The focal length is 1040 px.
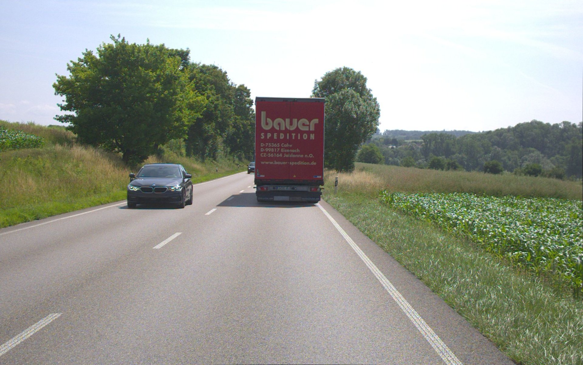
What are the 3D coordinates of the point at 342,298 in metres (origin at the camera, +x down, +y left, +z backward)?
(1.36, -0.60, -11.89)

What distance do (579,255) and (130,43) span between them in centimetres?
4886

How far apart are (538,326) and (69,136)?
2252 inches

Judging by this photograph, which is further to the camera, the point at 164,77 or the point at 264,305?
the point at 164,77

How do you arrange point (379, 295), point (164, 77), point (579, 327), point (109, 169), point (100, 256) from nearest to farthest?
point (579, 327) < point (379, 295) < point (100, 256) < point (109, 169) < point (164, 77)

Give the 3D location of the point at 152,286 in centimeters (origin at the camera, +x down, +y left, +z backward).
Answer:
(129, 166, -1263)

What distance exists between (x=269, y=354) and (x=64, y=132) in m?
56.3

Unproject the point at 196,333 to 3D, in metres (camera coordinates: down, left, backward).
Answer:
(1.37, 0.82, -9.25)

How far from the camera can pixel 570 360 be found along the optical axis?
779 centimetres

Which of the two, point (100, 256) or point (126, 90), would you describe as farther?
point (126, 90)

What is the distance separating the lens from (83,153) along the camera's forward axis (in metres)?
54.5

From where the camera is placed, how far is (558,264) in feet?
59.7

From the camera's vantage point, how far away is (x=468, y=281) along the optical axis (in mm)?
12849

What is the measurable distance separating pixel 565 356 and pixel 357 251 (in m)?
9.84

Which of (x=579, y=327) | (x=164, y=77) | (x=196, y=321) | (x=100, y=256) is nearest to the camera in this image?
(x=579, y=327)

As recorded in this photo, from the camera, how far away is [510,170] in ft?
202

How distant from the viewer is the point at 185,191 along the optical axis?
115ft

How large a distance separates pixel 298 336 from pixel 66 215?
19.3 metres

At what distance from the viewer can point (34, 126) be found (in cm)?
6343

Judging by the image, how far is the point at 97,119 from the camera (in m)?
64.4

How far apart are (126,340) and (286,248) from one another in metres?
9.56

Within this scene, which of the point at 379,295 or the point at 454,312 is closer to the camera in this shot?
the point at 454,312

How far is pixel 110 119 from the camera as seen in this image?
6472 centimetres
